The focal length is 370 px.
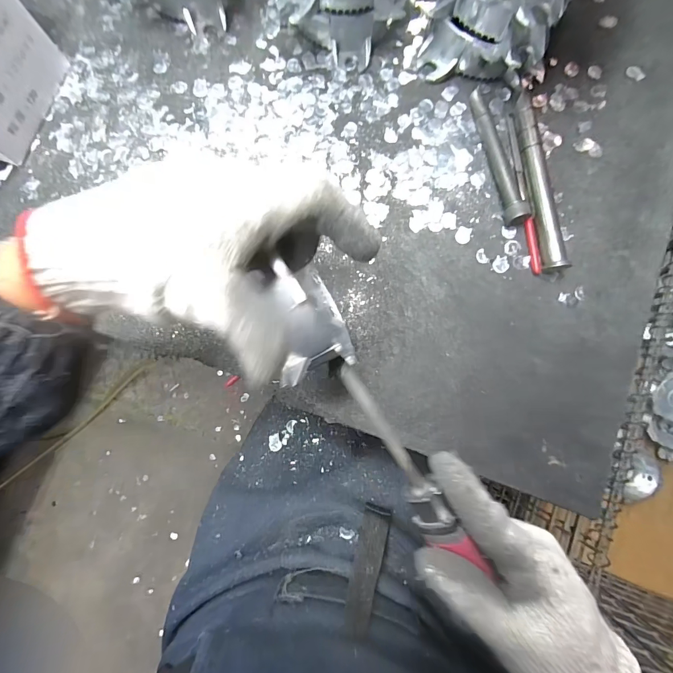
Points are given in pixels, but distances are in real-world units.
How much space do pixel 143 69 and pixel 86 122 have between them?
0.087 meters

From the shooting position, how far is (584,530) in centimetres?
62.2

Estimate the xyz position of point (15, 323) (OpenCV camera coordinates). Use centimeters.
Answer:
(-15.4, -0.6, 17.5)

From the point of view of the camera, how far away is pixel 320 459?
411 millimetres

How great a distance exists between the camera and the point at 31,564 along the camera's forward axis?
3.490 feet

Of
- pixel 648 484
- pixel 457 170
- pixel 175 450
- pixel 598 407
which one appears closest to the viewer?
pixel 598 407

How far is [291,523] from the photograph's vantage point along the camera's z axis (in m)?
0.356

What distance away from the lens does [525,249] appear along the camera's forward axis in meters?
0.369

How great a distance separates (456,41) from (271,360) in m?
0.413

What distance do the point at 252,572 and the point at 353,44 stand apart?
1.812 ft

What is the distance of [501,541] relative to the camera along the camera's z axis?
0.718 ft

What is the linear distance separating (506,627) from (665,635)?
27.36 inches

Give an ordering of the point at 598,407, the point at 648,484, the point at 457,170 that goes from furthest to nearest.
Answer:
the point at 648,484 → the point at 457,170 → the point at 598,407

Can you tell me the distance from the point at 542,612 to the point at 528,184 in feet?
1.192

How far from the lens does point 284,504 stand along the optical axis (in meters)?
0.359

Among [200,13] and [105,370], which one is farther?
[105,370]

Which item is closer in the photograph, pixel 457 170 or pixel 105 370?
pixel 457 170

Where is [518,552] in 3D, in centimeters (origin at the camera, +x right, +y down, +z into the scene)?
(10.9, 13.0, 21.9)

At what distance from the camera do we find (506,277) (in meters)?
0.365

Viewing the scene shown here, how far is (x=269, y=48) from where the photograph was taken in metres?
0.406

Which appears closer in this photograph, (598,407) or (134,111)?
(598,407)

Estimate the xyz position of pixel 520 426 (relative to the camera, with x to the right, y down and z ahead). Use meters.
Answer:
(0.173, 0.085, 0.344)

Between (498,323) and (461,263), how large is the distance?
0.070 metres
